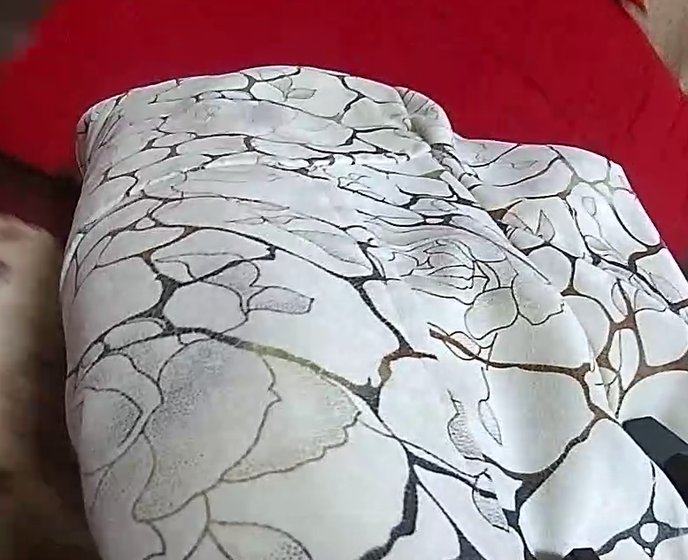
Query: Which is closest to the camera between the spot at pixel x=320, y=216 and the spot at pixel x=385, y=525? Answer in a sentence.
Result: For the spot at pixel x=320, y=216 versus the spot at pixel x=385, y=525, closer to the camera is the spot at pixel x=385, y=525.
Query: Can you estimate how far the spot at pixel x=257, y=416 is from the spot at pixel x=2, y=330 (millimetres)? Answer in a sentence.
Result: The distance separating the spot at pixel x=2, y=330 and the spot at pixel x=257, y=416 is roughly 200mm.
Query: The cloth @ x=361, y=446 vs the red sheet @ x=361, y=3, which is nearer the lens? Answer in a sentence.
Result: For the cloth @ x=361, y=446 versus the red sheet @ x=361, y=3, closer to the camera is the cloth.
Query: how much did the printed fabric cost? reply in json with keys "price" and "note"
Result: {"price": null, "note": "can't tell the price from a photo"}
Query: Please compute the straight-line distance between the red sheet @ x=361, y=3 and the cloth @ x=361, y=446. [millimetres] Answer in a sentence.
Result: A string stretched from the red sheet @ x=361, y=3 to the cloth @ x=361, y=446 would measure 489mm.
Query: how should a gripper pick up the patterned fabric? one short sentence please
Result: pinch a loose fold or edge gently and lift slowly so it doesn't snag or slip.
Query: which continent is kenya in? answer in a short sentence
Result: kenya is in africa.
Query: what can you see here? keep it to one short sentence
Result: there's a white fabric item with a dark cracked-line and flower pattern, a bright red surface behind it, and some black gripper parts at the edge.
